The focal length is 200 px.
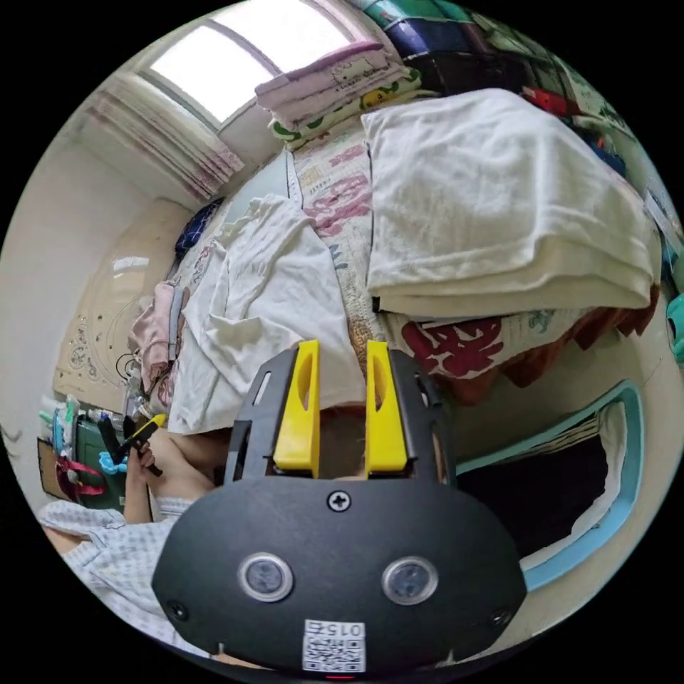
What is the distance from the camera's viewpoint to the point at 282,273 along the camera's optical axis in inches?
20.89

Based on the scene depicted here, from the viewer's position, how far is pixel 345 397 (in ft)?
1.344

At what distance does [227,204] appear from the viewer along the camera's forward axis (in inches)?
67.60

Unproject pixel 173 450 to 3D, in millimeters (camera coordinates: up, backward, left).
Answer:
(-461, -630, 750)

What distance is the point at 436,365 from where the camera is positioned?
14.14 inches

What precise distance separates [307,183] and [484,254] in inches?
38.54

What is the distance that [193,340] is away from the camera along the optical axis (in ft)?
2.328

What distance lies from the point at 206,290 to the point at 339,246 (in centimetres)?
68.9

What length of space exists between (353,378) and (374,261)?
0.223 meters

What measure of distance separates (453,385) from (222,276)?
0.933 meters

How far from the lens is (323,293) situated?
450mm

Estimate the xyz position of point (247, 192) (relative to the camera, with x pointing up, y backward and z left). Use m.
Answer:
(1.390, -1.365, 0.844)

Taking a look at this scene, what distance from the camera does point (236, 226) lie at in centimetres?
85.6

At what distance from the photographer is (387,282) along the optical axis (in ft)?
0.934

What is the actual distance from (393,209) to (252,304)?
45.1cm

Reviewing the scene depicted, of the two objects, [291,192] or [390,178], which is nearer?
[390,178]

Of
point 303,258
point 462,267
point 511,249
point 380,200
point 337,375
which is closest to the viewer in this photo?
point 511,249

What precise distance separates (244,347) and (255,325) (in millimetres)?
71

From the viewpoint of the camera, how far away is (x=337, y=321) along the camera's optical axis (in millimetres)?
408

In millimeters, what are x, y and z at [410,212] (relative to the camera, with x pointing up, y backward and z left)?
(202, -253, -103)

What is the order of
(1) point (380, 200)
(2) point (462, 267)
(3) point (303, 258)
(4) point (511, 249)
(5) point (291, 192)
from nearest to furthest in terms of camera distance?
(4) point (511, 249) < (2) point (462, 267) < (1) point (380, 200) < (3) point (303, 258) < (5) point (291, 192)

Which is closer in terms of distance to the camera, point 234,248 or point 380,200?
point 380,200

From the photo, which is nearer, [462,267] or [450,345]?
[462,267]
